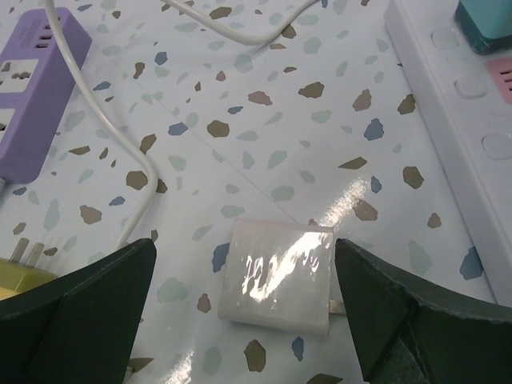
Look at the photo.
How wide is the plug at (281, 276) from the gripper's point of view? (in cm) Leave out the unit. 5.4
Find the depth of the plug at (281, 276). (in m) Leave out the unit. 0.159
